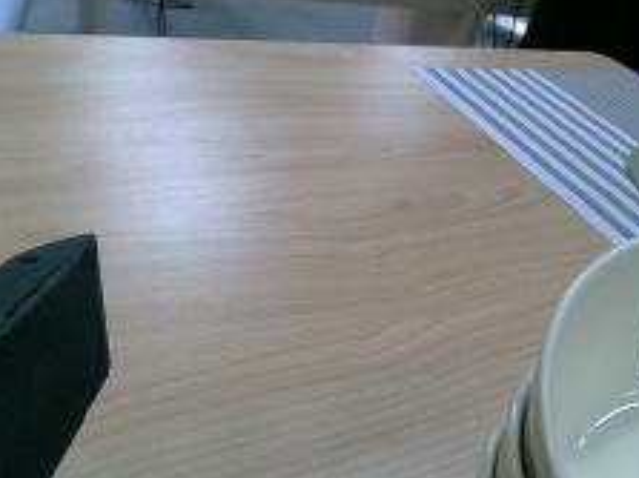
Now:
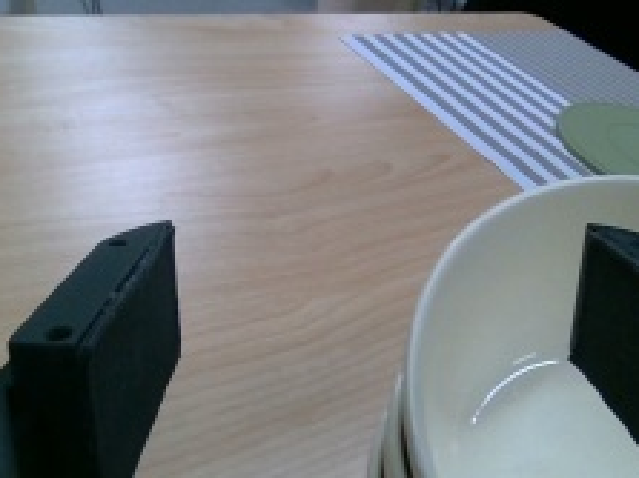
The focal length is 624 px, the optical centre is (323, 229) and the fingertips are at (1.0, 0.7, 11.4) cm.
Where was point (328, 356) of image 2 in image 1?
[410, 380]
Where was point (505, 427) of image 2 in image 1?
[607, 463]
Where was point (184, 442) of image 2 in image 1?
[276, 453]
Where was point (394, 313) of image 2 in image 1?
[473, 342]
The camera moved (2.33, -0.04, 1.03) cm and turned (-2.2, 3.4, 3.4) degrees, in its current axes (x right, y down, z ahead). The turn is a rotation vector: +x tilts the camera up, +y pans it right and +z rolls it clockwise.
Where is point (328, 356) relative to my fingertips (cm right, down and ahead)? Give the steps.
In image 1: (410, 380)
Lens distortion: small
Corrected for the turn = (410, 380) rotated by (2.2, -3.4, -3.4) degrees = (380, 350)
Shift in x = 380 − 328 = 52 px
Pixels from centre = 380 − 323 = 57 px
Depth = (focal length × move right − pixels from centre × move ahead) / shift = (624 × 2.33 − 57 × 1.03) / 52 = (1453.92 − 58.71) / 52 = 1395.21 / 52 = 26.8 cm
Right of the camera = (x − centre x) × depth / focal length = (328 − 323) × 26.8 / 624 = 0.2 cm
Down from the camera = (y − centre y) × depth / focal length = (356 − 229) × 26.8 / 624 = 5.5 cm
From the fingertips = (right, down, depth) − fingertips = (0.2, 5.5, 26.8) − (1.0, 0.7, 11.4) = (-0.8, 4.8, 15.4) cm
Between the fingers? no
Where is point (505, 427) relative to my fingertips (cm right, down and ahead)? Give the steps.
In image 1: (607, 463)
Lens distortion: small
Corrected for the turn = (607, 463) rotated by (2.2, -3.4, -3.4) degrees = (572, 415)
Shift in x = 572 − 505 = 67 px
Pixels from centre = 572 − 323 = 249 px
Depth = (focal length × move right − pixels from centre × move ahead) / shift = (624 × 2.33 − 249 × 1.03) / 67 = (1453.92 − 256.47) / 67 = 1197.45 / 67 = 17.9 cm
Right of the camera = (x − centre x) × depth / focal length = (505 − 323) × 17.9 / 624 = 5.2 cm
Down from the camera = (y − centre y) × depth / focal length = (427 − 229) × 17.9 / 624 = 5.7 cm
From the fingertips = (right, down, depth) − fingertips = (5.2, 5.7, 17.9) − (1.0, 0.7, 11.4) = (4.2, 5.0, 6.5) cm
Between the fingers? no
